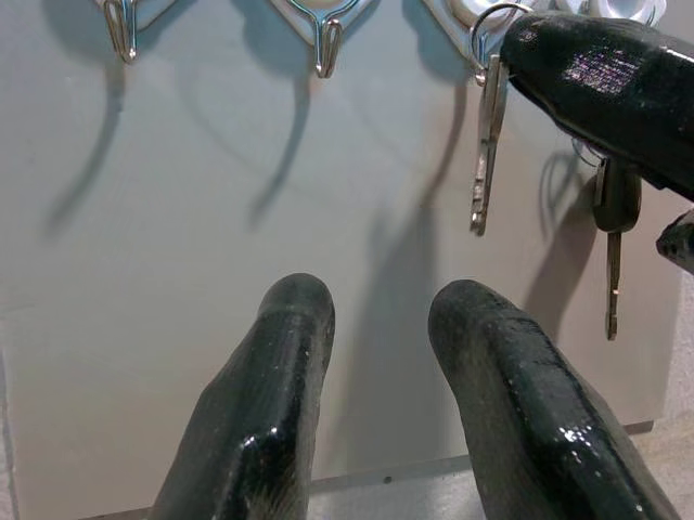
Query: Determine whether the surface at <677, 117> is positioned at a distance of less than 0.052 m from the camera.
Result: no
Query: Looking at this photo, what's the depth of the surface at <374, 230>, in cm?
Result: Approximately 16.6 cm.
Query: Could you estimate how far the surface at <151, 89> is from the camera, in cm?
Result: Roughly 13.7 cm.
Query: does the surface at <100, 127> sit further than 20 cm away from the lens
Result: no
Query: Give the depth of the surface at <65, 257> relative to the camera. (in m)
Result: It's about 0.135 m away.
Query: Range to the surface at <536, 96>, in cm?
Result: It's about 11.4 cm away.
